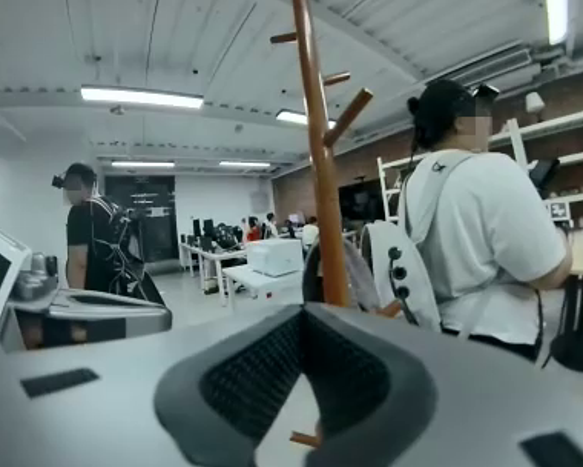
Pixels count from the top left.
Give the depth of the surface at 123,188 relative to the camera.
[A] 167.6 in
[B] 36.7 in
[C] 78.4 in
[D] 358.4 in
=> A
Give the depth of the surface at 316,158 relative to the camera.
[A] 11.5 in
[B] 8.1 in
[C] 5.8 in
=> A
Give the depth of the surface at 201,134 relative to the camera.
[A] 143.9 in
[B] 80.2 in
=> A
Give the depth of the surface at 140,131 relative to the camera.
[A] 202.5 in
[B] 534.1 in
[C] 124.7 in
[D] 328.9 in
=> C
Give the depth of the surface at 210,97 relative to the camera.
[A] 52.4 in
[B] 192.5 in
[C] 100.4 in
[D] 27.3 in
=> C
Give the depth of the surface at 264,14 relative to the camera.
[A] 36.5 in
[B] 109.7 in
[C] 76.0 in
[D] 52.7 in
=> D
